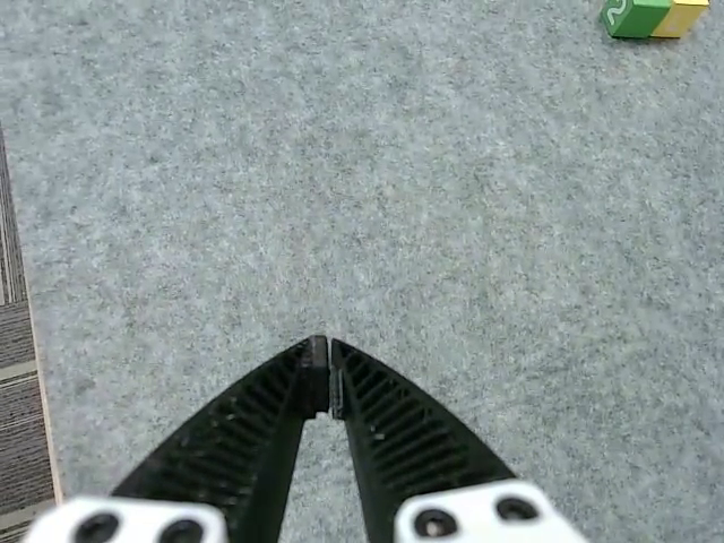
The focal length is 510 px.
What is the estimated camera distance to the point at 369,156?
0.972 ft

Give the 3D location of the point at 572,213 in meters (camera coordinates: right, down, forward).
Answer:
(0.125, -0.028, 0.288)

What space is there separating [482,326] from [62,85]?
0.28 meters

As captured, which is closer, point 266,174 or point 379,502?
point 379,502

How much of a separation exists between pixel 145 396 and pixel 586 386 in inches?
8.30

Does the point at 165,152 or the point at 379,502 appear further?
the point at 165,152

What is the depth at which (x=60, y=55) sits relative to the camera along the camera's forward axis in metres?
0.31

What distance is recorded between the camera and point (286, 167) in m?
0.29

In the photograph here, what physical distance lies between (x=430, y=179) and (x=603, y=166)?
10.3cm

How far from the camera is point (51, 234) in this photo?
0.882 ft

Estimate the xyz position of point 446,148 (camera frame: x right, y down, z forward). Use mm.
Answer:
(57, -67, 300)

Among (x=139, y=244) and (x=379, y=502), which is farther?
(x=139, y=244)

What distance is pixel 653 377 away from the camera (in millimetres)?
253

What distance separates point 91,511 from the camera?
0.241ft

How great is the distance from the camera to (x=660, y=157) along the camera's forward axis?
305mm

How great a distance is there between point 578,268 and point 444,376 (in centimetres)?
9.6

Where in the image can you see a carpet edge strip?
(17, 375)

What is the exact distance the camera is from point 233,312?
258 millimetres
